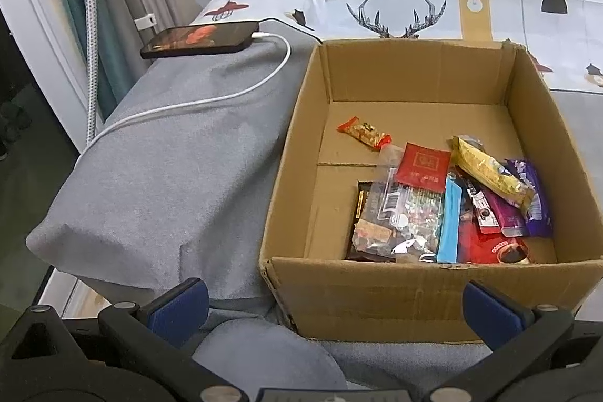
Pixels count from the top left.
Query: For a person standing where the camera is and facing the same way, which hand, right or left, is nearer to the purple bar?
(A) right
(B) left
Result: (A)
Query: If a caption for this image read 'the purple bar is on the left, the small red-orange candy seen at (x=363, y=132) is on the right', would the caption contain an error?
(A) yes
(B) no
Result: (A)
Query: If the phone were pushed sideways toward the image's nearest edge, would it go right or left?
(A) right
(B) left
Result: (B)
Query: Hooking the phone and towing it rightward across the picture would take it which way, away from the centre or toward the centre?
(A) toward the centre
(B) away from the centre
Result: (A)
Query: If you cut the photo in half but wanted to keep the red packet seen at (x=423, y=166), which half would you keep, left or right?
(A) right
(B) left
Result: (A)
